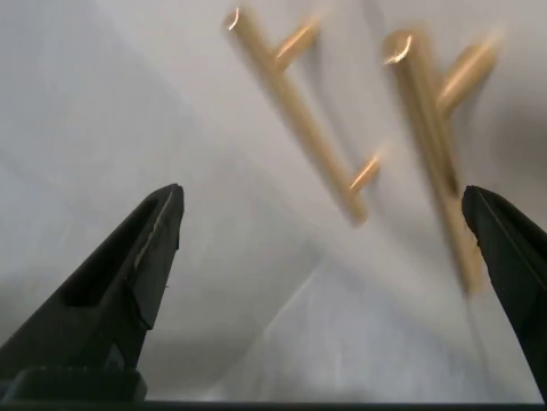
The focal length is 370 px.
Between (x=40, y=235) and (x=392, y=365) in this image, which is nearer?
(x=40, y=235)

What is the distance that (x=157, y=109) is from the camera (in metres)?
0.53

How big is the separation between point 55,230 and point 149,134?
18.2 cm

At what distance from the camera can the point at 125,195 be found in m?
0.56

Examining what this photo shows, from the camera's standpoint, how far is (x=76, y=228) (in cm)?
54.4

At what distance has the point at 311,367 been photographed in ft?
2.59

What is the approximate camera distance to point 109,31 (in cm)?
46.0

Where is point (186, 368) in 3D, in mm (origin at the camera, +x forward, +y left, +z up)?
(783, 176, -335)

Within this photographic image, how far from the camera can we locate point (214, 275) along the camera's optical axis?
710 mm

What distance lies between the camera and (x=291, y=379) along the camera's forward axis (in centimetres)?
80.8

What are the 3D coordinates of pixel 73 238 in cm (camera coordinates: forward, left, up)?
(54.7, 28.0, -4.6)

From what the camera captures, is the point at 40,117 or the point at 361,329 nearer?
the point at 40,117

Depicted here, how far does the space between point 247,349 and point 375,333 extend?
0.30 meters

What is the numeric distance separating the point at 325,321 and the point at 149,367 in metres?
0.36

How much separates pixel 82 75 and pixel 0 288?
30.7 cm

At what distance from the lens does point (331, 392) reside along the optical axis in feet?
2.44

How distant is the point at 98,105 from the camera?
19.31 inches

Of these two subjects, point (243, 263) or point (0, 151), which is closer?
point (0, 151)

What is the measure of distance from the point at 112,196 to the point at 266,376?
545 millimetres

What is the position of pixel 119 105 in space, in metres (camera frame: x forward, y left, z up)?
(0.501, 0.199, 0.129)

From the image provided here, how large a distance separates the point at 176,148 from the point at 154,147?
0.03 m
